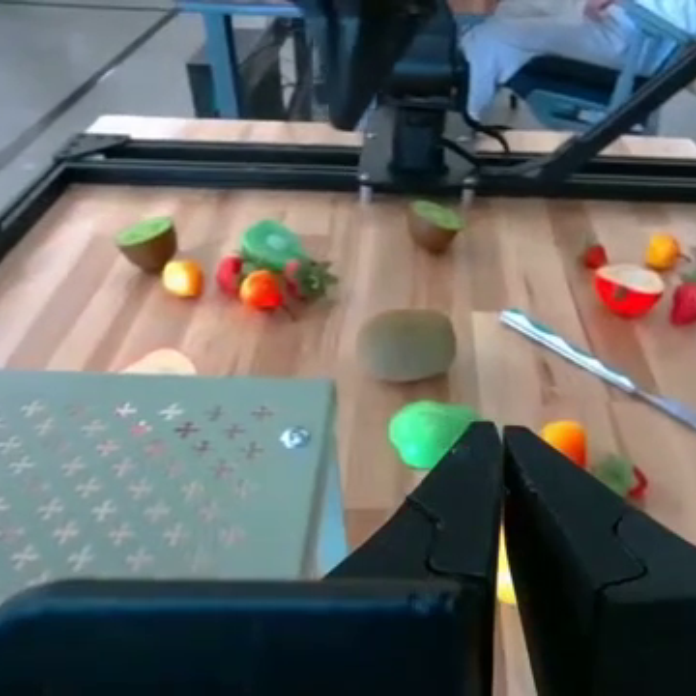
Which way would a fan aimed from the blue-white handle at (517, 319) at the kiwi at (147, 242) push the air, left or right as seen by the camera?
left

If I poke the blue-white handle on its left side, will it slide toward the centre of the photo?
no

